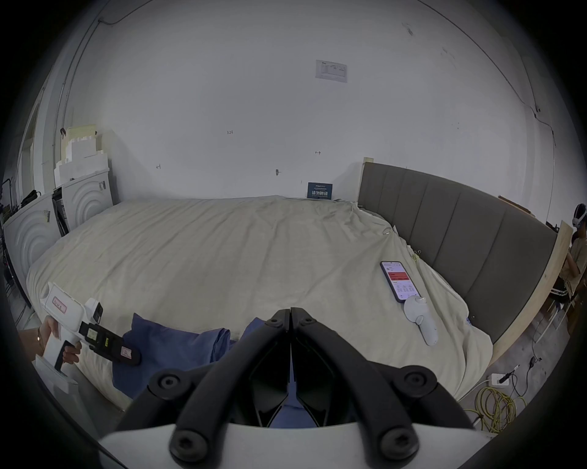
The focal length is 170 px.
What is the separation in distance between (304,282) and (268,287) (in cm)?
9.2

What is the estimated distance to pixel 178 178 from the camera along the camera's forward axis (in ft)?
3.64

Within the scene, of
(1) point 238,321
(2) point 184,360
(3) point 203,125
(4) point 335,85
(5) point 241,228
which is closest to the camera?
(2) point 184,360

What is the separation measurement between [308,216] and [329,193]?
0.50m

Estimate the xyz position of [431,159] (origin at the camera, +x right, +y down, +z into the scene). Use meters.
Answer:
(1.185, -0.651, 1.098)

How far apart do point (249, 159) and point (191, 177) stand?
0.47 meters

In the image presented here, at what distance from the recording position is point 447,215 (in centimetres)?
39.1

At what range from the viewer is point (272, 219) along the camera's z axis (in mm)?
788

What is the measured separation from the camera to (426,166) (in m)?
1.13

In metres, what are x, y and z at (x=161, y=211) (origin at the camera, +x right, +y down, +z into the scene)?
(-0.790, -0.140, 0.838)

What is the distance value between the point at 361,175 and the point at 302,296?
1.00m

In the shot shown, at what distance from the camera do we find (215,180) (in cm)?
114.6

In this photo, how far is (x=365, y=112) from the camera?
969 millimetres

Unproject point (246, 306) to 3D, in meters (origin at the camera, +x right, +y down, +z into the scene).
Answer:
(-0.103, 0.156, 0.352)

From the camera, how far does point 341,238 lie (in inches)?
25.23

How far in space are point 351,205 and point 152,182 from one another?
1560 mm

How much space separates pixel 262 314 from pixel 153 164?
147.9 centimetres

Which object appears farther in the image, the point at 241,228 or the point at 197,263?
the point at 241,228

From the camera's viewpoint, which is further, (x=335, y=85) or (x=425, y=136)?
(x=425, y=136)

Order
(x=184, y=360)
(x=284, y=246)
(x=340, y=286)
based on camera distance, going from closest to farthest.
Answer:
(x=184, y=360) < (x=340, y=286) < (x=284, y=246)

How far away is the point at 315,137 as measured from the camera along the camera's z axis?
105.9 centimetres

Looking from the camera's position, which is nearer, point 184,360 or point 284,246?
point 184,360

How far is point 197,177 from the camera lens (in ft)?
3.69
